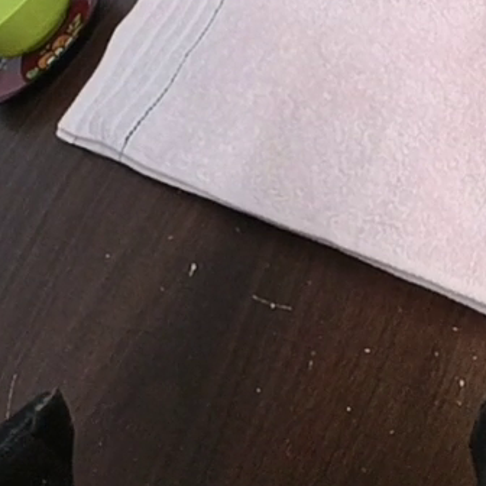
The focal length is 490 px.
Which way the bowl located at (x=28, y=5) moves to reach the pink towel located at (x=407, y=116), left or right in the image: right.
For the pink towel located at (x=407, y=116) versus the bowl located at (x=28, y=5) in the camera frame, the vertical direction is down.
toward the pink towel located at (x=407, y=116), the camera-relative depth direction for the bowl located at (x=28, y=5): closer
